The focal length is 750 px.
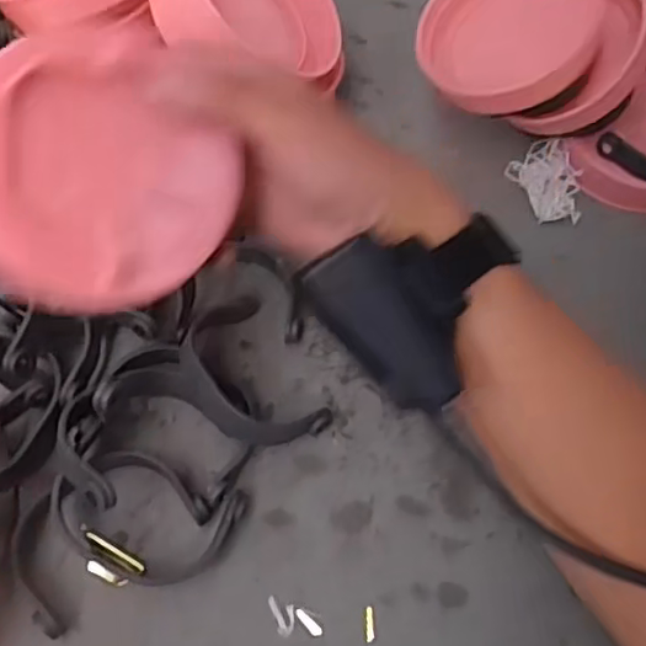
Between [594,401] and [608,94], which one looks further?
[608,94]

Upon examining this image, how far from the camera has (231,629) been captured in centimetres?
31.3

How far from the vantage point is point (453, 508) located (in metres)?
0.339

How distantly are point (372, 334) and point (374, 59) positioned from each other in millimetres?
256

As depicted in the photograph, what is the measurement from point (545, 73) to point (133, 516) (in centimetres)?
29.0

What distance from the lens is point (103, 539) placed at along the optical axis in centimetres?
32.2

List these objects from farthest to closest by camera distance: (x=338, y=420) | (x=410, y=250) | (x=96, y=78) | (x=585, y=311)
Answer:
(x=585, y=311) → (x=338, y=420) → (x=410, y=250) → (x=96, y=78)

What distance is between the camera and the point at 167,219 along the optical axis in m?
0.269

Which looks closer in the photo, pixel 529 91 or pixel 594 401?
pixel 594 401

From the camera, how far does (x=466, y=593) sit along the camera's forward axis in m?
0.321

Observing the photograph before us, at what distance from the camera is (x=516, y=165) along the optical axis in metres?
0.432

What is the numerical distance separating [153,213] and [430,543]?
7.29 inches

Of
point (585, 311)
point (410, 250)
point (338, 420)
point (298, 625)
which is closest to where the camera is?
point (410, 250)

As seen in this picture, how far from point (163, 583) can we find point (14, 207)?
166 mm

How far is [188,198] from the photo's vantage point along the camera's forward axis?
271 millimetres

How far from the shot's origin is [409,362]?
0.272 metres

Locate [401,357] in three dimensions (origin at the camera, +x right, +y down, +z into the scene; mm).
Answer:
(29, 12, 272)

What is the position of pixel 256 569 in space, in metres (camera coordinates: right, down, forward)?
(-0.028, 0.105, 0.322)

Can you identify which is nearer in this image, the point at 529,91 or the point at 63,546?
the point at 63,546

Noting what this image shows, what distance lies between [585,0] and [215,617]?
33.6 cm

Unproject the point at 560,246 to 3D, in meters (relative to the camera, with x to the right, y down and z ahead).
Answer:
(0.132, -0.042, 0.411)

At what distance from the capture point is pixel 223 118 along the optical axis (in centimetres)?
26.6

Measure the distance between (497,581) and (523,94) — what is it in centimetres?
24.0
